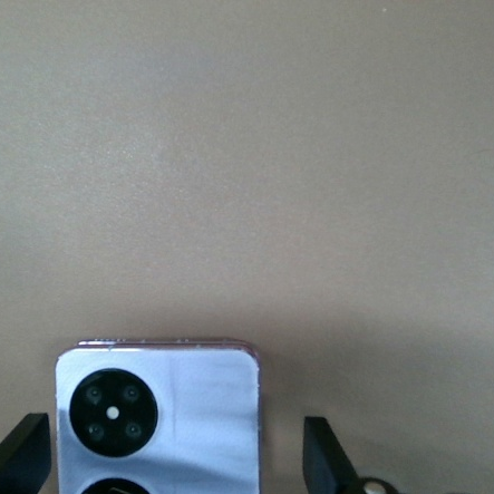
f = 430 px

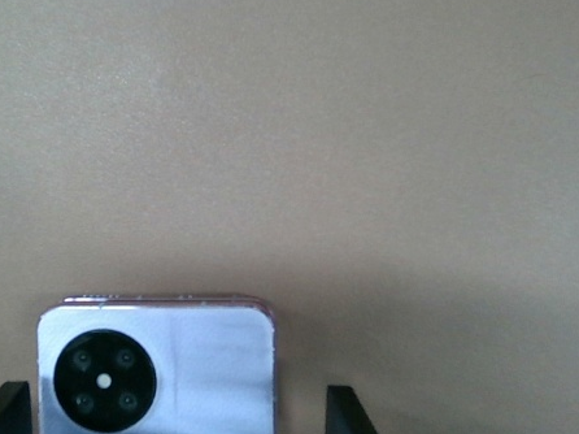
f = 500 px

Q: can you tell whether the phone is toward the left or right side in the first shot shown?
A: left
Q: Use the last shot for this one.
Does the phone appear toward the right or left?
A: left
